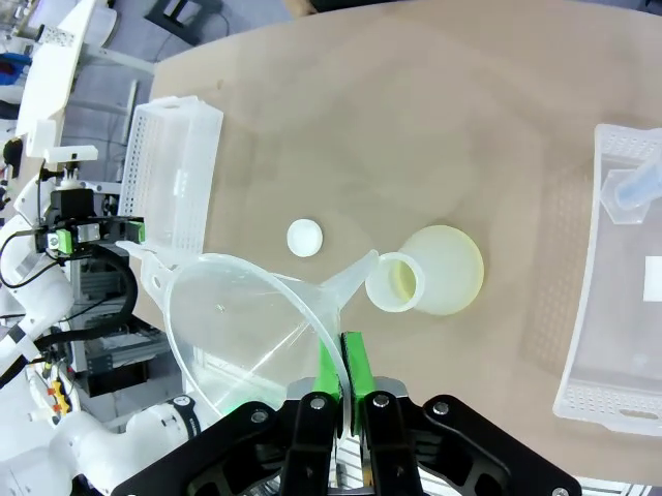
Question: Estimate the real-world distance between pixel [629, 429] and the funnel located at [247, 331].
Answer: approx. 37.1 centimetres

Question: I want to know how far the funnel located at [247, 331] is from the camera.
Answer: approx. 17.8 centimetres

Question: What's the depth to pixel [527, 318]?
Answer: approx. 38.4 centimetres

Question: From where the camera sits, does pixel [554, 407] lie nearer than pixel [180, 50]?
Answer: yes

